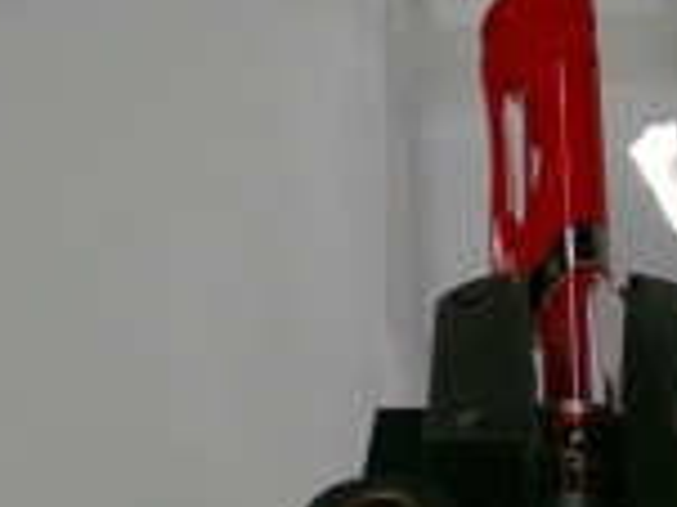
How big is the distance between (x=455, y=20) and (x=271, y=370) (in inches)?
4.08

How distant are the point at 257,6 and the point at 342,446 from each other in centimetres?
12.5

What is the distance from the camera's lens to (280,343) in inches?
8.08

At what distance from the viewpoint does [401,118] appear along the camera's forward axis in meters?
0.229

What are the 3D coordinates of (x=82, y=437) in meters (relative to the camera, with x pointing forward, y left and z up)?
(0.201, 0.050, -0.037)

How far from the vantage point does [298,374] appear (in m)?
0.200

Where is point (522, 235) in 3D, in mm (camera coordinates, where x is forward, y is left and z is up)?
(106, -20, 2)

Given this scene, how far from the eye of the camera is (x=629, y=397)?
8.7 centimetres

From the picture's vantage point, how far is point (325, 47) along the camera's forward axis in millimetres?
249

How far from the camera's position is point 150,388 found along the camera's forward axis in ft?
0.670

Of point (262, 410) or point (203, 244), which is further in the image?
point (203, 244)

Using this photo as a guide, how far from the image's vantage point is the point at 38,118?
25.0 centimetres

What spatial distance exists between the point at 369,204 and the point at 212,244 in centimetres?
3.6

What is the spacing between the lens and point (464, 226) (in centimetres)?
21.3

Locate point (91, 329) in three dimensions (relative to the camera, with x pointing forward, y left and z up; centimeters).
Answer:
(21.4, 5.1, -1.6)

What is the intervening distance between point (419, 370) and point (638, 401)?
113 mm

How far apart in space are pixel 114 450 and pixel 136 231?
52mm

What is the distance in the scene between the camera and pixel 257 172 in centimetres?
23.0

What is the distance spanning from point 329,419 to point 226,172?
6.8cm
